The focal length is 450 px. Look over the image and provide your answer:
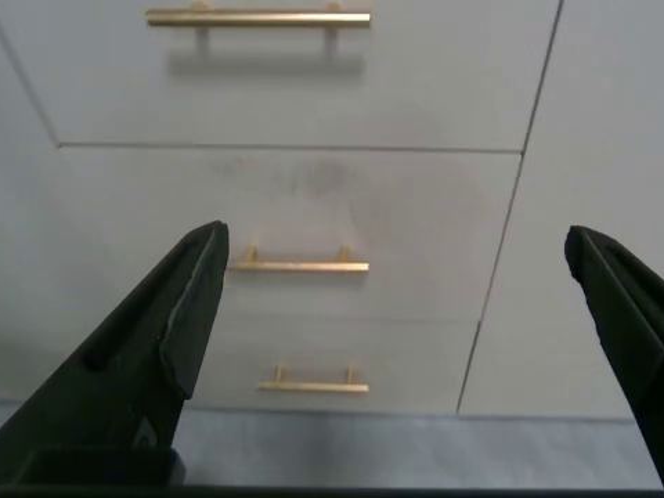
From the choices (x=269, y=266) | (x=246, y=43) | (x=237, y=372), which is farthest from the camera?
(x=237, y=372)

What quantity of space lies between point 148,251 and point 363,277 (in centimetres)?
22.3

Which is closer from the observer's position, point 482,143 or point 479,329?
point 482,143

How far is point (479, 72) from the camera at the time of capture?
321 millimetres

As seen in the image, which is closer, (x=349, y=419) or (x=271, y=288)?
(x=271, y=288)

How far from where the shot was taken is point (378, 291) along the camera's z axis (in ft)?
1.648

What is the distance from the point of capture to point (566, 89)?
323 mm

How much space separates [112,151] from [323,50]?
198 millimetres

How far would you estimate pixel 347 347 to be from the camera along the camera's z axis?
0.587 m

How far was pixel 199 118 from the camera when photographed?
36.1 cm

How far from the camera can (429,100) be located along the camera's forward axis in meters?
0.338

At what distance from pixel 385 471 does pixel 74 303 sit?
47.1cm

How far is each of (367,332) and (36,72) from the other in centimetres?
40.9

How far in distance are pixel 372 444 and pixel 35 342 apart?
495mm

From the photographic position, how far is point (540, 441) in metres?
0.659

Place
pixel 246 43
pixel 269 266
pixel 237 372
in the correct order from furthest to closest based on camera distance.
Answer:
pixel 237 372
pixel 269 266
pixel 246 43

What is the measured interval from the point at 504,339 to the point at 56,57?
52.6cm

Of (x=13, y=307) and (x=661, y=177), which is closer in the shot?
(x=661, y=177)

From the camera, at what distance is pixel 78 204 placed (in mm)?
437

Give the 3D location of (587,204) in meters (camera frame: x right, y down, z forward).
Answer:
(0.234, -0.041, 0.396)

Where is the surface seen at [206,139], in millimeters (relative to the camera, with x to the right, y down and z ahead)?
(-100, -89, 375)

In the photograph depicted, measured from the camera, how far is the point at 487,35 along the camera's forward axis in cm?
30.2

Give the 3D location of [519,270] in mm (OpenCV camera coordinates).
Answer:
(198, 23, 463)
